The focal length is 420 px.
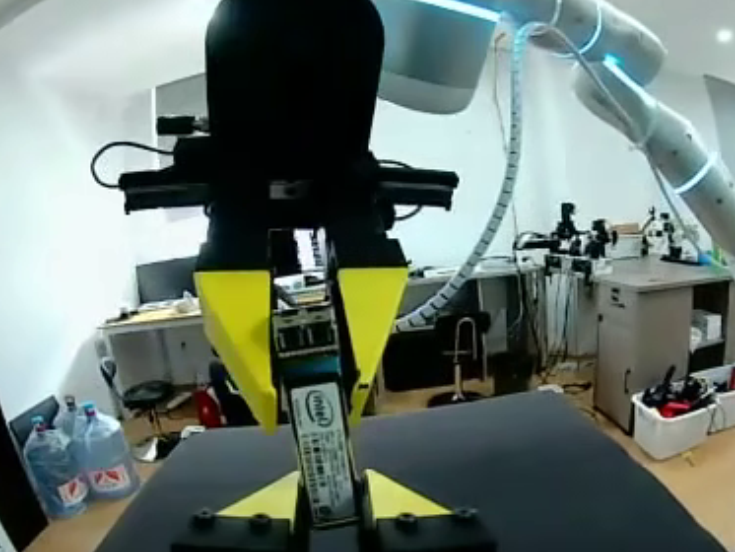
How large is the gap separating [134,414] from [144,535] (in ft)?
8.98

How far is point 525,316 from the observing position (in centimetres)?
265.9

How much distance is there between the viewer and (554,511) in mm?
371

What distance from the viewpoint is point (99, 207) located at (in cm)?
262.0

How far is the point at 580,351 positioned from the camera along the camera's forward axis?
271.7cm

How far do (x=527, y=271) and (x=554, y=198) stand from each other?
2.623ft

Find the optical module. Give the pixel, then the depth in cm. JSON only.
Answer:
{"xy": [324, 416], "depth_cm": 10.2}

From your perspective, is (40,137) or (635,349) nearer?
(635,349)

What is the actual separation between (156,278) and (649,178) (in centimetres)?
416.0

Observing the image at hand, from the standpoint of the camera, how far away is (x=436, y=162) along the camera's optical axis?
117.03 inches

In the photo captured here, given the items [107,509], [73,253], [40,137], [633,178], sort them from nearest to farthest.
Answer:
1. [107,509]
2. [40,137]
3. [73,253]
4. [633,178]

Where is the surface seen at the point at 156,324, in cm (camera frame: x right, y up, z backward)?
(-136.7, -29.4, -243.8)

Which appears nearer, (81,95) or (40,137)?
(40,137)

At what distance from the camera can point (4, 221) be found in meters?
1.67

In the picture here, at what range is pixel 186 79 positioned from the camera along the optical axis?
294.8 centimetres

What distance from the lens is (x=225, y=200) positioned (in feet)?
0.58

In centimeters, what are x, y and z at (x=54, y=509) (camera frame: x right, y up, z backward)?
(-147.3, -107.5, -130.4)

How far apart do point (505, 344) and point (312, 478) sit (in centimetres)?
294.4
